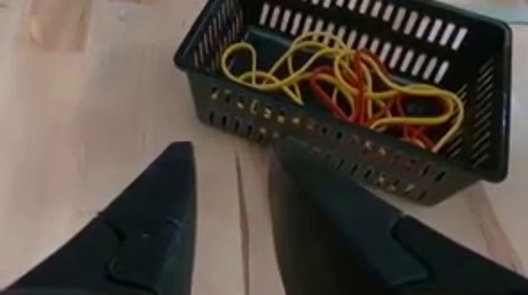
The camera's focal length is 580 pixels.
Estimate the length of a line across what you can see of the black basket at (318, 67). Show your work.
Real size ~ 15.5 cm
Endpoints: (192, 28), (507, 127)
Size in pixels = sqrt((507 - 192)**2 + (127 - 28)**2) = 330 px
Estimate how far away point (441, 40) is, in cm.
33.3
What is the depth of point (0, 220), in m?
0.271
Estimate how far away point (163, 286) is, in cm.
6.0
